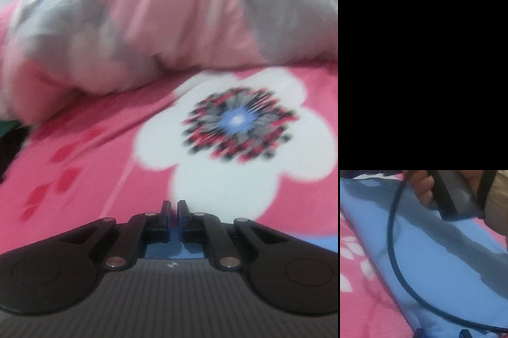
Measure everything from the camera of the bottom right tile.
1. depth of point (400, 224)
9.8 inches
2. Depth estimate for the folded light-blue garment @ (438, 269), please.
8.3 inches
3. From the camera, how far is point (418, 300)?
6.6 inches
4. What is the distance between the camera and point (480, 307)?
7.5 inches
